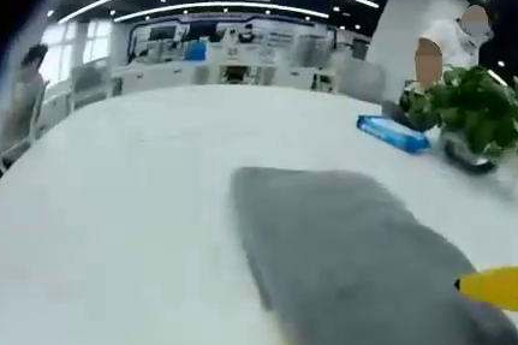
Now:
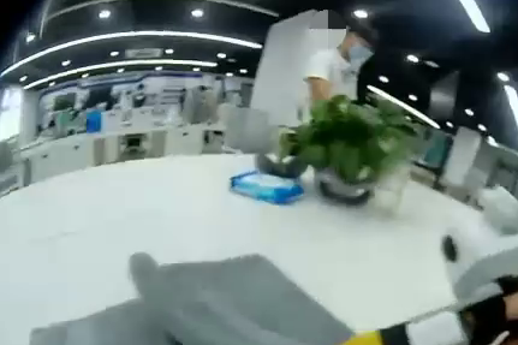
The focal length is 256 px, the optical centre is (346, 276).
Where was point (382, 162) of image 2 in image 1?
[513, 141]
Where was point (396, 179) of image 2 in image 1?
[517, 161]
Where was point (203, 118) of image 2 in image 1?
[314, 63]
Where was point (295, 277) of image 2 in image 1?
[429, 220]
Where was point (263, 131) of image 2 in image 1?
[379, 85]
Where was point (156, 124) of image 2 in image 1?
[264, 61]
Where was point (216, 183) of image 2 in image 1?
[342, 118]
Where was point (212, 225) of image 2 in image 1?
[343, 152]
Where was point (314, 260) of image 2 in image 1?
[445, 211]
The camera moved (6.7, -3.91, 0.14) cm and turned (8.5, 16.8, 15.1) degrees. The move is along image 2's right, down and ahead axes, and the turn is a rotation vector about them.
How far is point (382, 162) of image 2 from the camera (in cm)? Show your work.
Match in image 1: (513, 141)
Lens distortion: too large to triangulate
Depth by eye ≈ 57.8 cm
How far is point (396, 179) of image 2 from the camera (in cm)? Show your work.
Match in image 1: (517, 161)
Lens distortion: too large to triangulate
Depth by eye ≈ 67.8 cm
